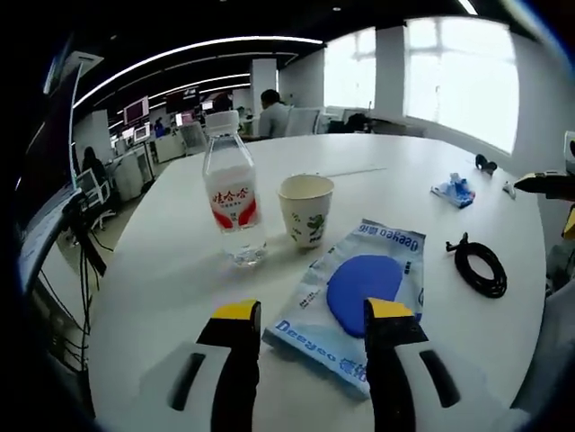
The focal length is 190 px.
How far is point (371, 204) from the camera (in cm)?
35.1
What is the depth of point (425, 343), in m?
0.058
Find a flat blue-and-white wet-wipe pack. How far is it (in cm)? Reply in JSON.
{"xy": [314, 330], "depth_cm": 15.0}
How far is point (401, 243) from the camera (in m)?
0.233
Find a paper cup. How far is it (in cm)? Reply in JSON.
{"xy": [305, 209], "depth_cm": 20.9}
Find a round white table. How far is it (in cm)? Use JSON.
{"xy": [180, 270], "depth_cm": 21.5}
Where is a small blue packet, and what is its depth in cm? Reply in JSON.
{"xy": [454, 190], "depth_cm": 34.7}
